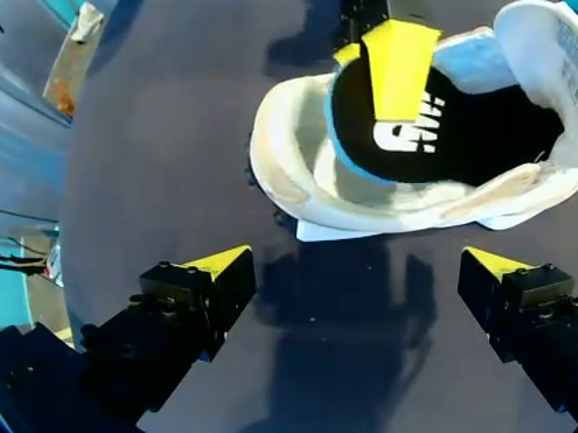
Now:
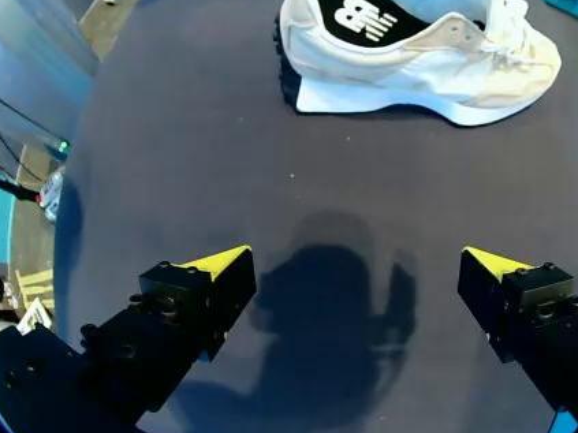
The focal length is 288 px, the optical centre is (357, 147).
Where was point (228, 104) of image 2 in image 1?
[216, 238]
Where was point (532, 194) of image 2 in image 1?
[571, 271]
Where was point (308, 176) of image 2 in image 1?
[332, 317]
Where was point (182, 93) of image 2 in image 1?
[158, 223]
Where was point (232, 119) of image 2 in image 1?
hidden
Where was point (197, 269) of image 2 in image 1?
on the gripper
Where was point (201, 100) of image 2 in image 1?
[182, 233]
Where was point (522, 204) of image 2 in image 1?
hidden
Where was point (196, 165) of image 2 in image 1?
hidden
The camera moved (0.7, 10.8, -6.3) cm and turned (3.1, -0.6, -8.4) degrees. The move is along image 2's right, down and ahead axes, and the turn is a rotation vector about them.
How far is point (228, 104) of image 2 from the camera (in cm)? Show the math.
In image 1: (216, 238)
Lens distortion: too large to triangulate
Depth by eye ≈ 26.2 cm
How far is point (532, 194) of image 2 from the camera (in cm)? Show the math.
In image 1: (571, 271)
Lens distortion: too large to triangulate
Depth by eye ≈ 25.2 cm
